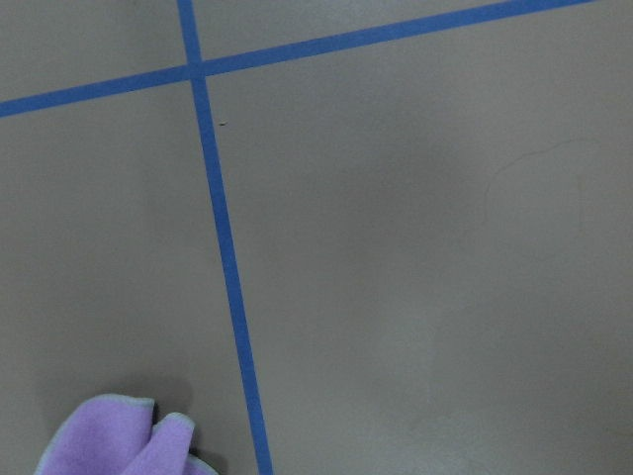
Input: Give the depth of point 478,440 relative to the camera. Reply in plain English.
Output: Relative to the camera, point 478,440 sits at a depth of 306 millimetres.
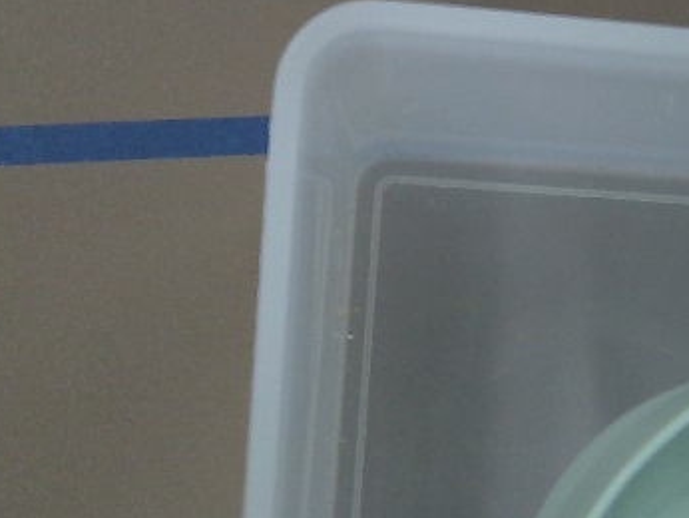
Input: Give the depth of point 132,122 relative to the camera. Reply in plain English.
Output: Relative to the camera, point 132,122 sits at a depth of 239 millimetres.
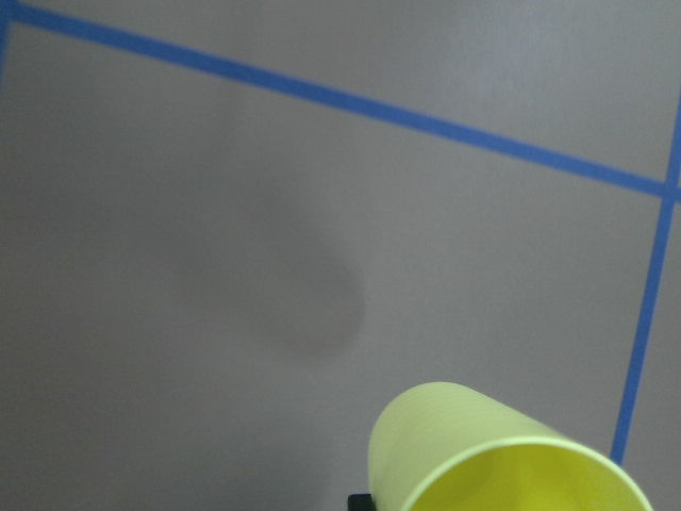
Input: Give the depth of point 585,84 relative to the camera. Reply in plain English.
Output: Relative to the camera, point 585,84 sits at a depth of 307 millimetres.
